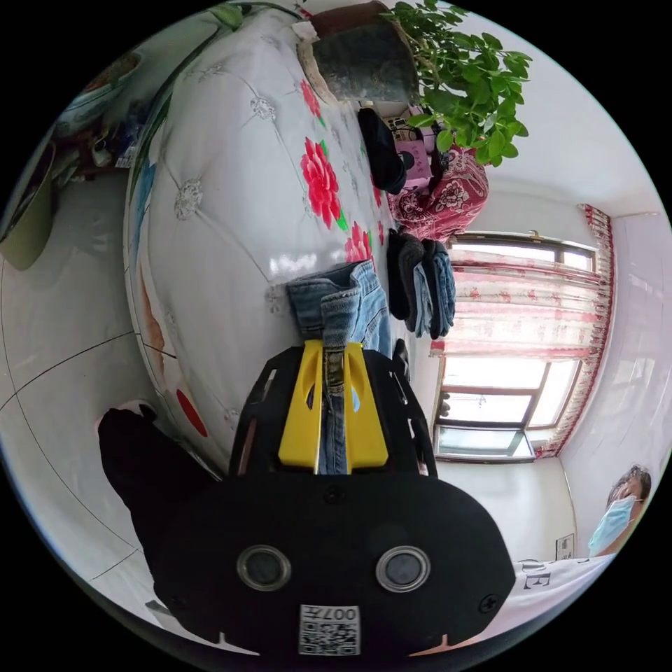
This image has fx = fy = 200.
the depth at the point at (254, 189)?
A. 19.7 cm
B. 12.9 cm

B

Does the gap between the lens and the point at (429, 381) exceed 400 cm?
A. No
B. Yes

A

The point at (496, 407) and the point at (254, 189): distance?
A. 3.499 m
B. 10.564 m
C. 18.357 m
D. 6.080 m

A

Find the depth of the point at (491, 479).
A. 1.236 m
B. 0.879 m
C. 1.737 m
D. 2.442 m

C

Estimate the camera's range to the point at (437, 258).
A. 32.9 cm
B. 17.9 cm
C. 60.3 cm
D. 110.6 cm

C

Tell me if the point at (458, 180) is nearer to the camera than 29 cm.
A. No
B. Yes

A

